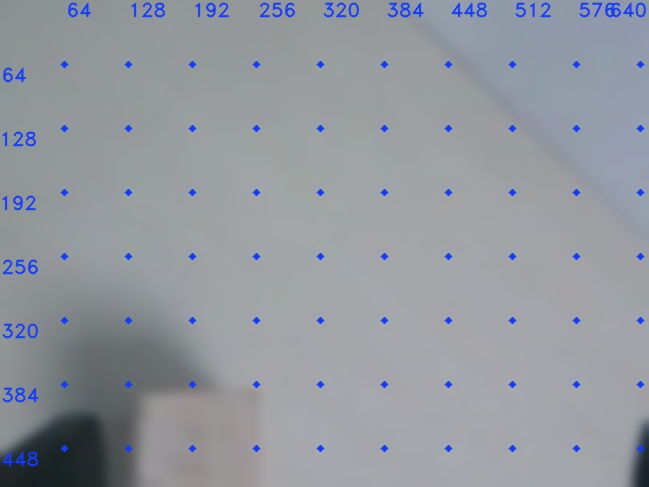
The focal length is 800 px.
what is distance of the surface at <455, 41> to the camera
19.4 inches.
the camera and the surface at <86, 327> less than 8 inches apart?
No.
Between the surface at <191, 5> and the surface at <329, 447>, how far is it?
10.0 inches.
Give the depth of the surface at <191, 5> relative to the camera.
18.0 inches.
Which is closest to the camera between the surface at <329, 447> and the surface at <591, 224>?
The surface at <329, 447>.
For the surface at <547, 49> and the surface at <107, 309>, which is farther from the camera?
The surface at <547, 49>.
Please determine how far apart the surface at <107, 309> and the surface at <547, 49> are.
11.0 inches.
